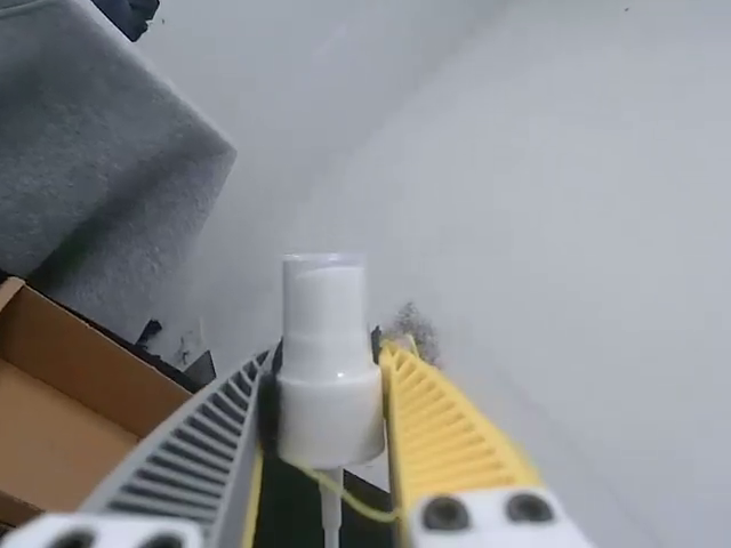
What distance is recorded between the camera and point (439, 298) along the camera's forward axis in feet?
2.456

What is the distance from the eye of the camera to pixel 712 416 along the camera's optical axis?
0.528m

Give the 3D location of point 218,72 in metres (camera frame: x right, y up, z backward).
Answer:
(-0.299, 0.432, -1.151)

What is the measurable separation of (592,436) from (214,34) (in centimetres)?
107.2

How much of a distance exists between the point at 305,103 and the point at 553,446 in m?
0.782

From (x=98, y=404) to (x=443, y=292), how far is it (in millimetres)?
483

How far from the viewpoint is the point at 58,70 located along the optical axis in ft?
1.356

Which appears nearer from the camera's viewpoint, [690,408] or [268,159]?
[690,408]

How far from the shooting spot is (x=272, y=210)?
103.0 cm

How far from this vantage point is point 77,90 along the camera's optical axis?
427mm

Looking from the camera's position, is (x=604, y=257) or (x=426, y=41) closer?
(x=604, y=257)

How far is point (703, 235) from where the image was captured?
0.569 metres

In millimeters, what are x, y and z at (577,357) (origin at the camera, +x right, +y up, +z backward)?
(265, -107, -618)

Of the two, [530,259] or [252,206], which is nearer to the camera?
[530,259]

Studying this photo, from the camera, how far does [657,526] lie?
20.76 inches

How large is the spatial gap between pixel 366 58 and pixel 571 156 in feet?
1.562

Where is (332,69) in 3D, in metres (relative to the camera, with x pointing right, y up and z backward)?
(-0.042, 0.398, -1.041)

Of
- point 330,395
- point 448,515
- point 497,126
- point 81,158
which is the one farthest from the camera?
point 497,126

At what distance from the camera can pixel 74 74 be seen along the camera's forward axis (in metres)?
0.421

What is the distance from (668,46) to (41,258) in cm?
75.5

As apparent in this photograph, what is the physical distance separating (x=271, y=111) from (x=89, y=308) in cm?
70.9

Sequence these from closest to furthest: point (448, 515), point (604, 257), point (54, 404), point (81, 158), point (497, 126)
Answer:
1. point (448, 515)
2. point (54, 404)
3. point (81, 158)
4. point (604, 257)
5. point (497, 126)

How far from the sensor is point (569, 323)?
2.078ft
